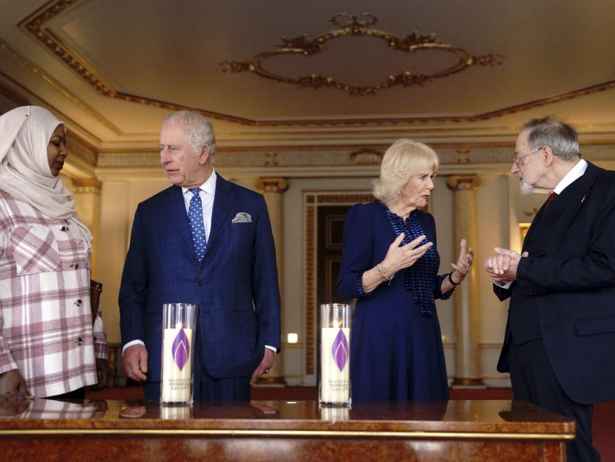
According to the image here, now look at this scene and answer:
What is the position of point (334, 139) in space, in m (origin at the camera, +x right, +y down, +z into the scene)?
(0.36, -1.22, 9.70)

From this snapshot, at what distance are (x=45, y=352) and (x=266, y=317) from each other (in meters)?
0.74

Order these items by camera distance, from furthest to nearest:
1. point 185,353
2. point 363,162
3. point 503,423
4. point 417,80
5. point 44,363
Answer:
point 363,162 → point 417,80 → point 44,363 → point 185,353 → point 503,423

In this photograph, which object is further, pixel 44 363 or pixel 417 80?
pixel 417 80

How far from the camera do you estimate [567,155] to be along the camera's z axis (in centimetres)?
244

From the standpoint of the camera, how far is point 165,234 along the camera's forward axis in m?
2.47

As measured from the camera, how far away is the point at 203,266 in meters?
2.43

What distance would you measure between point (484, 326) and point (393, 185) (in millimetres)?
7344

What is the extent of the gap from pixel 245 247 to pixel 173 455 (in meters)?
1.15

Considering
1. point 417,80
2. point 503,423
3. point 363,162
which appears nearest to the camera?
point 503,423

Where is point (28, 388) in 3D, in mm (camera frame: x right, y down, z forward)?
(-842, 473, 2170)

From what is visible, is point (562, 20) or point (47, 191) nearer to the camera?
point (47, 191)

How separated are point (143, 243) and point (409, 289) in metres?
0.97

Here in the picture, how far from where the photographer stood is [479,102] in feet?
27.7

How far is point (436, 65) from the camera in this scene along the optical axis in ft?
23.6

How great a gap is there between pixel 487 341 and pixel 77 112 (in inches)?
234

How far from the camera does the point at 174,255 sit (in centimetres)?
244

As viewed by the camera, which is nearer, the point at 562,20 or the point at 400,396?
the point at 400,396

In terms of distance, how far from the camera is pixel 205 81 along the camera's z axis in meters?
7.62

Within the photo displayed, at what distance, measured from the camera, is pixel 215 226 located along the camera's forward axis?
98.2 inches

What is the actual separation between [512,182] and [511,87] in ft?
7.01

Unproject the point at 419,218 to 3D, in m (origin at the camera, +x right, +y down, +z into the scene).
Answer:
(0.44, -0.05, 2.81)

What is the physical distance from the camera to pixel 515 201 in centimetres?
964
